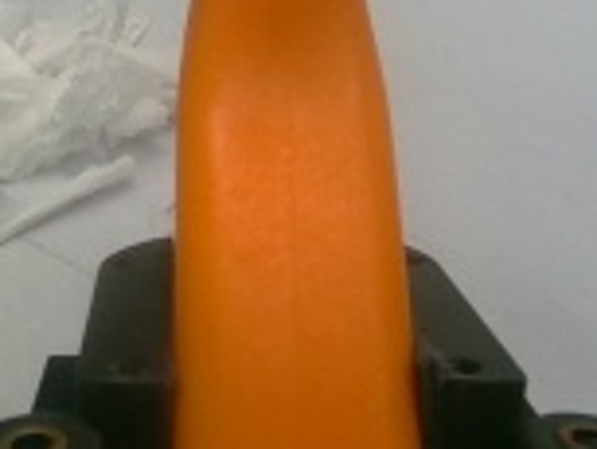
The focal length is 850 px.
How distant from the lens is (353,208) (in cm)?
8.6

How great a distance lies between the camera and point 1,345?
0.235 metres

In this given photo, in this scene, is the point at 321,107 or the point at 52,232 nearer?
the point at 321,107

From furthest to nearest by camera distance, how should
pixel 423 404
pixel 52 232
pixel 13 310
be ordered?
pixel 52 232
pixel 13 310
pixel 423 404

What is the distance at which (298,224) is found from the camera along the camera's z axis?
0.085m

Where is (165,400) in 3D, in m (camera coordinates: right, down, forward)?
(-0.012, 0.016, 0.076)

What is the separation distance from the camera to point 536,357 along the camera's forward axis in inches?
8.69

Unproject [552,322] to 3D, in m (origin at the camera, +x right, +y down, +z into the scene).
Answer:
(0.064, 0.025, 0.228)

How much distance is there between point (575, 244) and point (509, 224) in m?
0.018

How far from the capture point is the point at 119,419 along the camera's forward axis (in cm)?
7.5

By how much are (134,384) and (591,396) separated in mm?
163

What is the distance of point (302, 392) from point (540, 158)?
20.9 cm

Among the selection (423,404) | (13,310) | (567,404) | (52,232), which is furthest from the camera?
(52,232)

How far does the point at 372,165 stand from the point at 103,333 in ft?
0.106

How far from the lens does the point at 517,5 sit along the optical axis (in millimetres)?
327

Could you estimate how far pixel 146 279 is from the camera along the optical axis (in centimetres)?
9.6

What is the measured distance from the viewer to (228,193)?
0.281 ft

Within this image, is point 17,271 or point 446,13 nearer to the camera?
point 17,271

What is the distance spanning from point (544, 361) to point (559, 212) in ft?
0.172

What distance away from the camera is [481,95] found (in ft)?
0.961

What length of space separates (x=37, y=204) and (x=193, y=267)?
202 mm

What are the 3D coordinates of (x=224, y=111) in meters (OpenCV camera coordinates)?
(-0.008, -0.012, 0.090)

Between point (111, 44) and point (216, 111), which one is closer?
point (216, 111)
